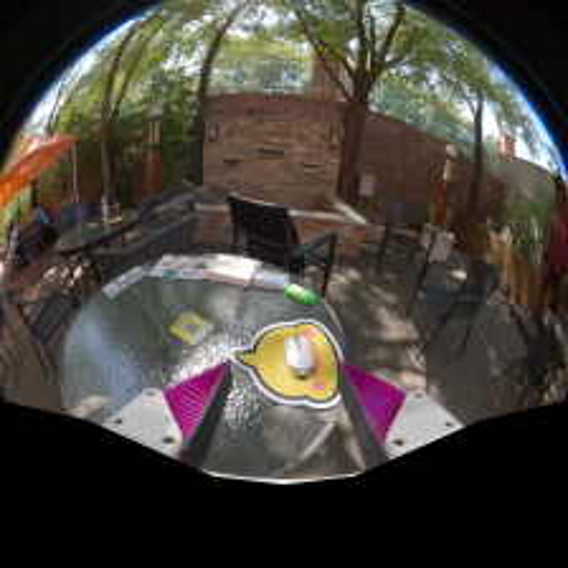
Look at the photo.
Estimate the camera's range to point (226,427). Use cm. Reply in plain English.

In this image, the depth of point (226,427) is roughly 31 cm.

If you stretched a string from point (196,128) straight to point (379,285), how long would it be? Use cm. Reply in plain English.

In the real scene, point (196,128) and point (379,285) are separated by 387 cm, point to point.

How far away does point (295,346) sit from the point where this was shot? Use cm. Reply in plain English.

In camera coordinates, point (295,346) has a depth of 46 cm.

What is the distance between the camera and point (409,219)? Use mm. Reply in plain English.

From the viewpoint of this photo, point (409,219) is 2408 mm away.

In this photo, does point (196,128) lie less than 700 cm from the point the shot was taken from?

yes

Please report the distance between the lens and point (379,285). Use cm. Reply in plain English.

Point (379,285) sits 219 cm from the camera.

